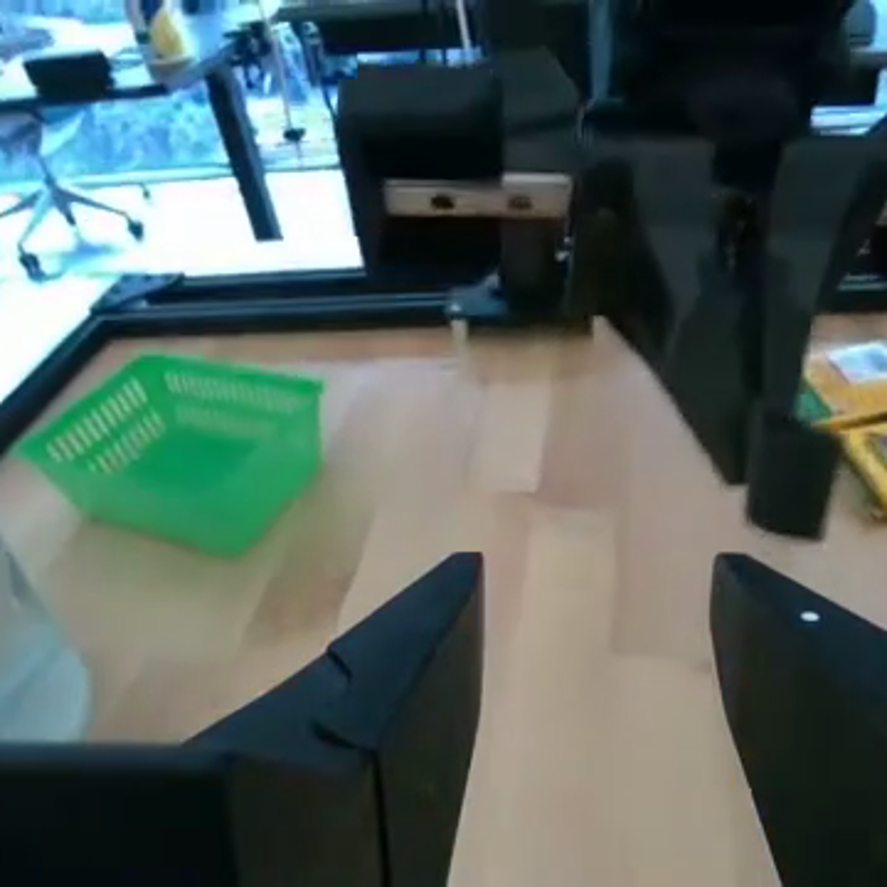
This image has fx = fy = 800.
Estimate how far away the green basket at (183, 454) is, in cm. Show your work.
True size ≈ 16.3 cm
Edge pixels: (44, 426), (313, 476)
Size in pixels = √((313 − 44)² + (476 − 426)²) = 274 px
Distance = focal length × true size ÷ size in pixels = 800 × 16.3 ÷ 274 = 47.6 cm
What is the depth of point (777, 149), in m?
0.197
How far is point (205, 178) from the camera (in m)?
3.411
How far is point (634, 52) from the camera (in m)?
0.195
